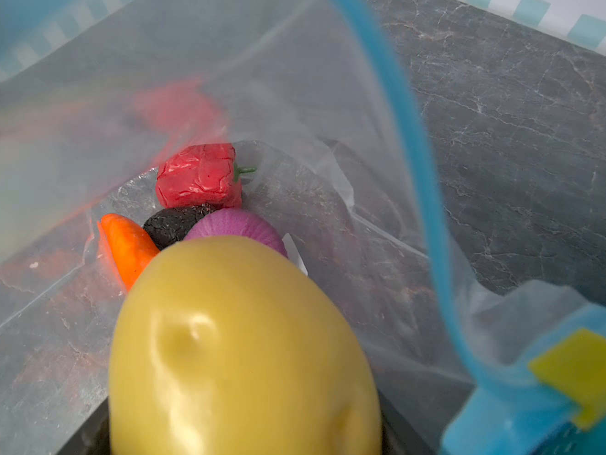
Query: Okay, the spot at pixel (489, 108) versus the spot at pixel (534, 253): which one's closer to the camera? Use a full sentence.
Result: Between the spot at pixel (489, 108) and the spot at pixel (534, 253), the one more in the foreground is the spot at pixel (534, 253).
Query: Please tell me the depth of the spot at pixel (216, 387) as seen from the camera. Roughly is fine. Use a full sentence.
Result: The estimated depth of the spot at pixel (216, 387) from the camera is 6 cm.
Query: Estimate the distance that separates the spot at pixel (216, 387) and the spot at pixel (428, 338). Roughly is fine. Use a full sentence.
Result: The distance separating the spot at pixel (216, 387) and the spot at pixel (428, 338) is roughly 21 cm.
